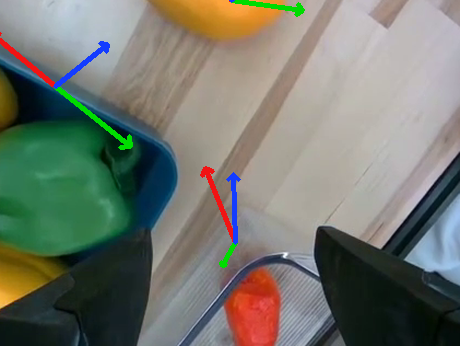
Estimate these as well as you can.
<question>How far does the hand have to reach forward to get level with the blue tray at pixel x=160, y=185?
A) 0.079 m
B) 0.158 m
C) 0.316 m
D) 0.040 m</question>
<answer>A</answer>
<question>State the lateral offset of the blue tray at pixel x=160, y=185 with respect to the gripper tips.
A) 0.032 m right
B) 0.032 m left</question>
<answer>B</answer>
